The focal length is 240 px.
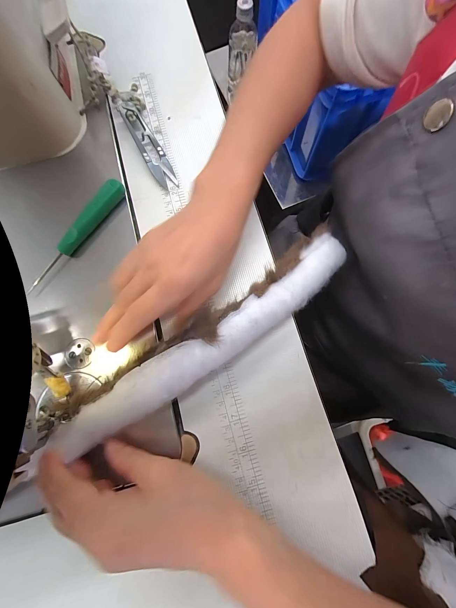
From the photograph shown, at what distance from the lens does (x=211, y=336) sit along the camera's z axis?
7.65 inches

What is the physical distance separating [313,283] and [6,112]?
31.1 cm

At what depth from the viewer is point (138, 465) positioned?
0.170m

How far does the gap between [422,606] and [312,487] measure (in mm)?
94

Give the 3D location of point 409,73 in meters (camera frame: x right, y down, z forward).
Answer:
(0.128, -0.163, 0.173)

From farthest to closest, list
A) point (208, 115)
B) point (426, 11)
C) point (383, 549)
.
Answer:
1. point (208, 115)
2. point (383, 549)
3. point (426, 11)

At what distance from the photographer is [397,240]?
0.168 m

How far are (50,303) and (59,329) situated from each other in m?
0.027

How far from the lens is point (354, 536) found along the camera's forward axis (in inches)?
7.42

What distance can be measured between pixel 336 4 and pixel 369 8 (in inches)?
1.05

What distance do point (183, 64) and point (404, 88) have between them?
36.5 cm

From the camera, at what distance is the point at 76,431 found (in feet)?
0.627

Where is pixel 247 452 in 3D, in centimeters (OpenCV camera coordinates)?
(1.6, 12.2, 20.1)

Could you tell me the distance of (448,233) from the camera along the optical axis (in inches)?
5.85

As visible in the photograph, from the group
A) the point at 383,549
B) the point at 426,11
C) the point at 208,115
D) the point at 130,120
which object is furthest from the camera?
the point at 208,115

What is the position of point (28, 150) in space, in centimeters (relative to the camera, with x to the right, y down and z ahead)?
(-20.1, -15.4, 24.7)

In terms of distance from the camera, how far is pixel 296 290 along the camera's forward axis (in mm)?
204

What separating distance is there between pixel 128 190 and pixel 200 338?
177 millimetres

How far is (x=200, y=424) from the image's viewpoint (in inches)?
8.15

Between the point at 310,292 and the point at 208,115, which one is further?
the point at 208,115

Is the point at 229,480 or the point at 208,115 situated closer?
the point at 229,480

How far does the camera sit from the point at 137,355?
202mm
